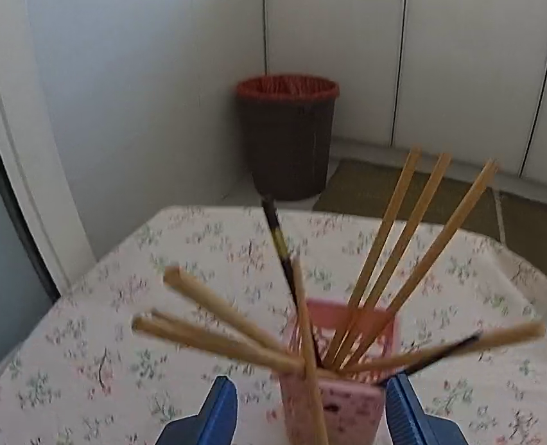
[request] Check the photo: how much farther is point (315, 189) than point (5, 119)? Give it in cm. Digits only.
[reply] 74.4
[request] Check the photo: how much farther is point (1, 352) than point (327, 381)? Give it in cm. Digits only.
[reply] 16.4
[request] Check the photo: how much farther is point (423, 168) than point (544, 52)? Give it in cm. Digits only.
[reply] 35.8
[request] Find out if point (230, 117) is farther than 60 cm from the camera
Yes or no?
[reply] yes
